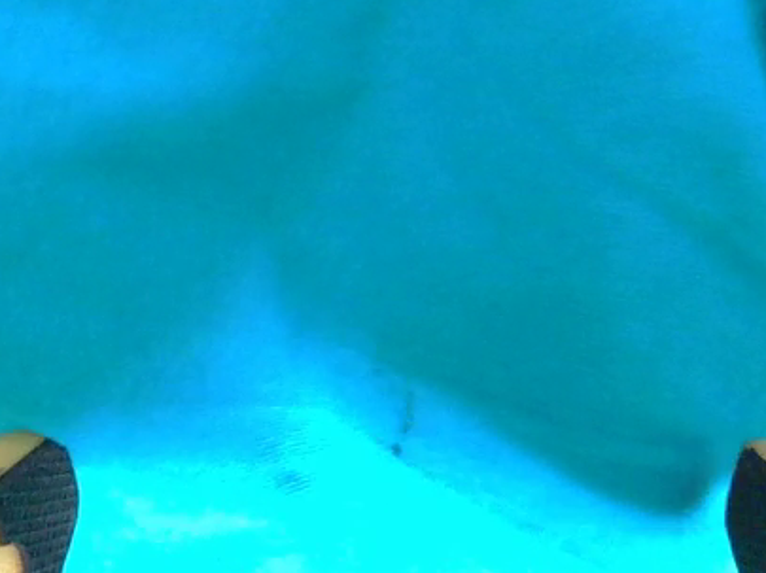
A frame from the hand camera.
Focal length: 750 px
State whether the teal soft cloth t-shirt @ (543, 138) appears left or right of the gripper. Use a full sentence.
Relative to my fingers, the teal soft cloth t-shirt @ (543, 138) is on my right.
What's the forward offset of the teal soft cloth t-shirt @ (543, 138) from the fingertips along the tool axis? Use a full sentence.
The gripper's remaining advance to be level with the teal soft cloth t-shirt @ (543, 138) is 0.023 m.
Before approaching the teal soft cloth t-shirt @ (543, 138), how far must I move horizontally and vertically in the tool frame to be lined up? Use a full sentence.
The sideways and vertical offset from the gripper's axis to the teal soft cloth t-shirt @ (543, 138) is 0.019 m to the right and 0.036 m up.
